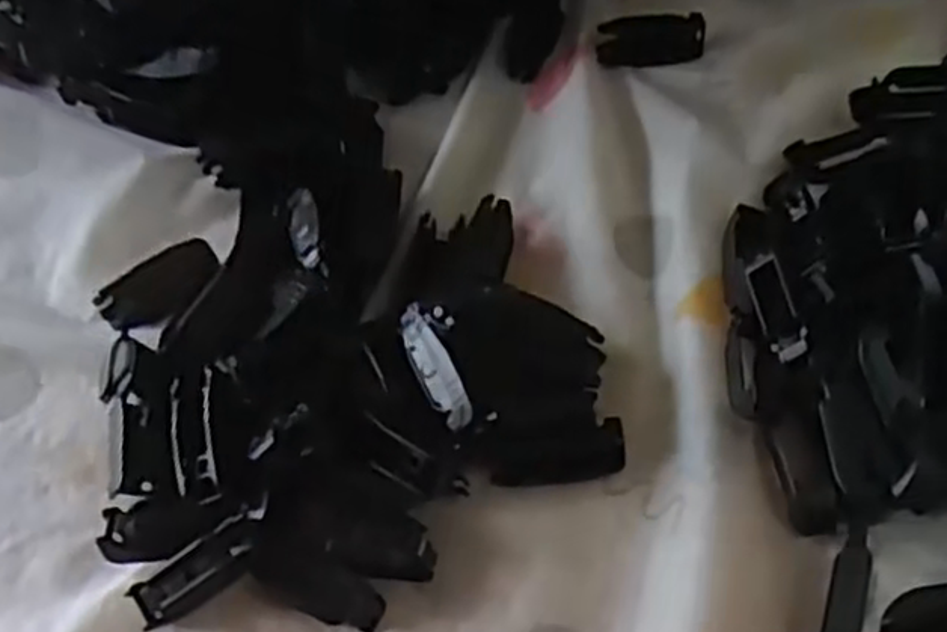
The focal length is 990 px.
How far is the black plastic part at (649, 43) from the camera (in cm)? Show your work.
Edges: (594, 44), (704, 38)
Physical size: about 5.1 cm
Apparent size = sqrt((704 - 594)^2 + (44 - 38)^2) = 110 px
Depth = focal length * physical size / apparent size = 990 * 5.1 / 110 = 45.9 cm
